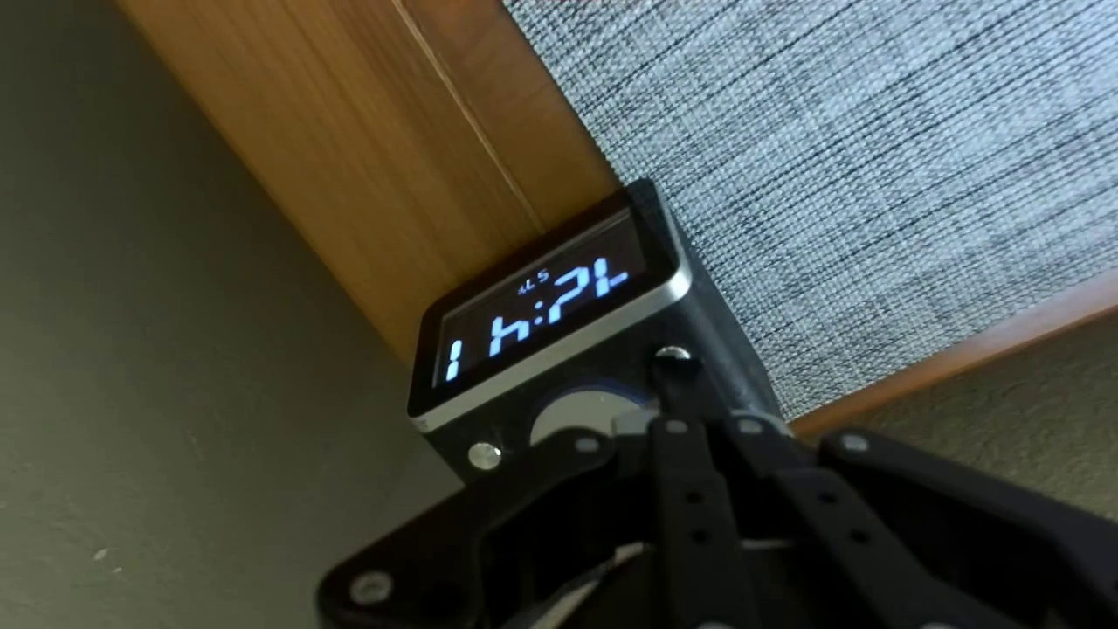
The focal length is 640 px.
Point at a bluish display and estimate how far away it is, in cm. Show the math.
Pixel: (591, 265)
Opposite edges: (440, 356), (637, 238)
Size in pixels = sqrt((637 - 440)**2 + (356 - 238)**2) = 230 px
Real size ~ 7.8 cm
Distance = focal length * real size / size in pixels = 640 * 7.8 / 230 = 21.7 cm
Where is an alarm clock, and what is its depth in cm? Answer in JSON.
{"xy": [545, 335], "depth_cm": 19.3}
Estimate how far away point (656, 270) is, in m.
0.182
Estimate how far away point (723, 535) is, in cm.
8.9
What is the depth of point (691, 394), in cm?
14.4
